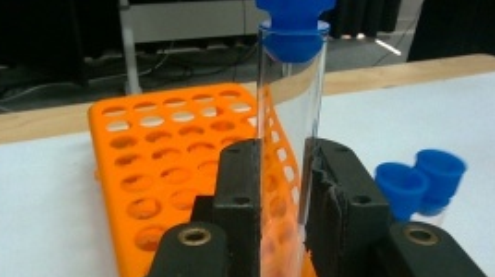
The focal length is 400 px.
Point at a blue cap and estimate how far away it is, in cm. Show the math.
Position in the image: (401, 181)
Endpoints: (393, 162), (416, 208)
Apparent span = sqrt((416 - 393)^2 + (208 - 162)^2) = 51 px
Actual span: about 1.6 cm
Distance from the camera = focal length * actual span / apparent span = 400 * 1.6 / 51 = 12.5 cm
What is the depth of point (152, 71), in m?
1.951
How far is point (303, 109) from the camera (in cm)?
7.3
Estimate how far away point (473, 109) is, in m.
0.430
